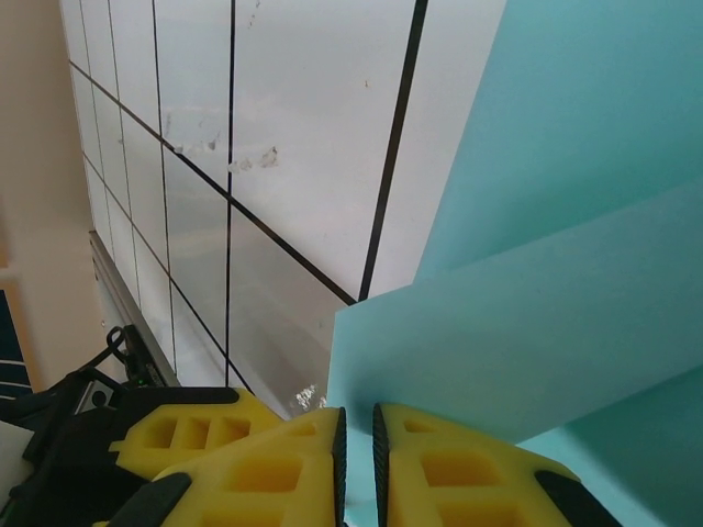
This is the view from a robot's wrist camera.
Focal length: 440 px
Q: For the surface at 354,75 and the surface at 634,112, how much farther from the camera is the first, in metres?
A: around 0.051 metres
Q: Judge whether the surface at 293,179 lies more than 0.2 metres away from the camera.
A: no
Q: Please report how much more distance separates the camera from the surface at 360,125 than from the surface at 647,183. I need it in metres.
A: around 0.052 metres
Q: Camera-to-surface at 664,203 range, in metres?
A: around 0.068 metres
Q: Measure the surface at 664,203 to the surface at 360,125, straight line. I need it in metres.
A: around 0.079 metres
